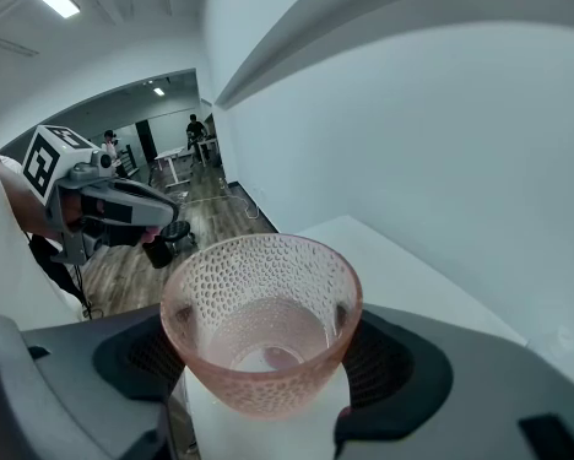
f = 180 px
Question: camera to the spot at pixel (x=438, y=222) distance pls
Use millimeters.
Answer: 435 millimeters

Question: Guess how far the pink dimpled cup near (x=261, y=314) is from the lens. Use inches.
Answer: 4.2 inches

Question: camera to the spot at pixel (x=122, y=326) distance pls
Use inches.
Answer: 1.7 inches

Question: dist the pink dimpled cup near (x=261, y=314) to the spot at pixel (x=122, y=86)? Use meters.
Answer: 3.931 meters

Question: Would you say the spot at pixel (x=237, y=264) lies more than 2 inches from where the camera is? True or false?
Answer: True

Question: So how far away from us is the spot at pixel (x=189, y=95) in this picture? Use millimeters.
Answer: 3720 millimeters

